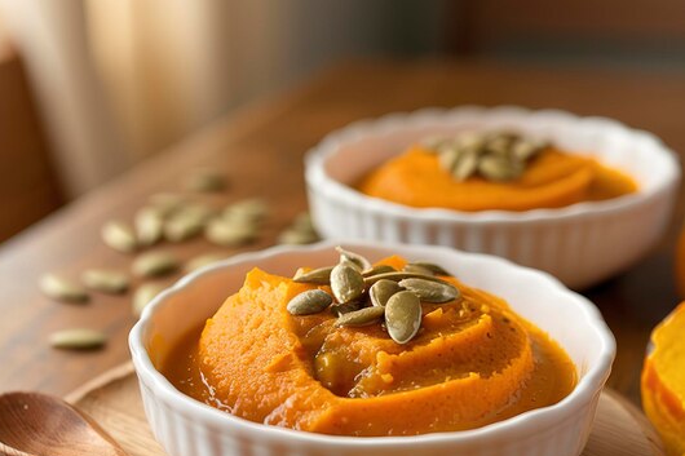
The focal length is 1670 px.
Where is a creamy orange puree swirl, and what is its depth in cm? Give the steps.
Position in the image: (367, 366)
Opposite edges: (169, 358), (573, 373)
Size in the image = sqrt((573 - 169)**2 + (373 - 358)**2) = 404 px
Physical size ~ 10.2 cm
Distance from the camera = focal length * physical size / size in the image = 1670 * 10.2 / 404 = 42.2 cm
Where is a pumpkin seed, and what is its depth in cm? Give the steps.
Position in the image: (78, 339)
Opposite edges: (48, 339), (105, 339)
Size in the image = 105 - 48 = 57 px
Physical size ~ 1.8 cm
Distance from the camera = focal length * physical size / size in the image = 1670 * 1.8 / 57 = 52.7 cm
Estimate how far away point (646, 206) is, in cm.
55.4
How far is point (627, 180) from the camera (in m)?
0.607
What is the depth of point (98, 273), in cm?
61.0
